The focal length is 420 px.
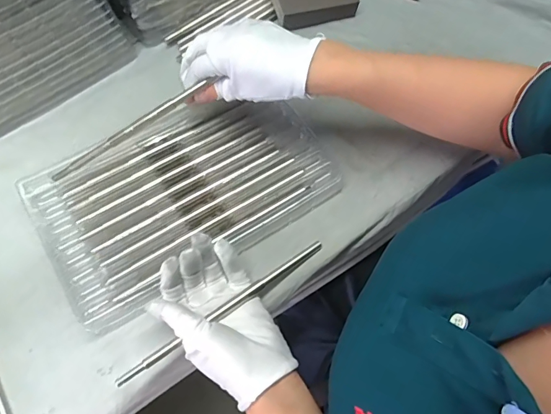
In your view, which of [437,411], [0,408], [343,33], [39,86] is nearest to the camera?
[437,411]

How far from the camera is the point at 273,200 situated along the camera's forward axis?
0.419 meters

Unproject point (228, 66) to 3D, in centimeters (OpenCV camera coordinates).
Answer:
(-4.2, -12.5, 37.9)

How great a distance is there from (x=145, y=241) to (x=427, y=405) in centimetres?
28.3

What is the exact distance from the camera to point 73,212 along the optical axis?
1.352ft

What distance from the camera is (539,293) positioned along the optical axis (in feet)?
0.603

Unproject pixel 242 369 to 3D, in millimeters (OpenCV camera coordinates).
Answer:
(-25, 125, 316)

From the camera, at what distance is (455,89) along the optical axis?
369 millimetres

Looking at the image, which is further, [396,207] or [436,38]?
[436,38]

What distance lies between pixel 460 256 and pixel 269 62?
230mm

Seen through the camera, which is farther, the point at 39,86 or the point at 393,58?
the point at 39,86

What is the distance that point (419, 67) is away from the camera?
14.69 inches

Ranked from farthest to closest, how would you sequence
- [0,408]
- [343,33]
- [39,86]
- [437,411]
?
[343,33] → [39,86] → [0,408] → [437,411]

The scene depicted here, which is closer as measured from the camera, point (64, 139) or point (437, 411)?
point (437, 411)

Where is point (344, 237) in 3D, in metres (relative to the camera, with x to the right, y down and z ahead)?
(0.070, 0.031, 0.418)

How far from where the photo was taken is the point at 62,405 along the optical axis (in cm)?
35.2

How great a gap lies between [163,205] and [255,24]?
193 millimetres

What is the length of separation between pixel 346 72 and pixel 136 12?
25.7 centimetres

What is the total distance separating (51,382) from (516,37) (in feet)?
2.132

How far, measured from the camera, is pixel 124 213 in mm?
407

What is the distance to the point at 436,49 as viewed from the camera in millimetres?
524

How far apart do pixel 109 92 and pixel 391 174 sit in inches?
13.01

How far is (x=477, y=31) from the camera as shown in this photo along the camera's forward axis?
0.541 meters
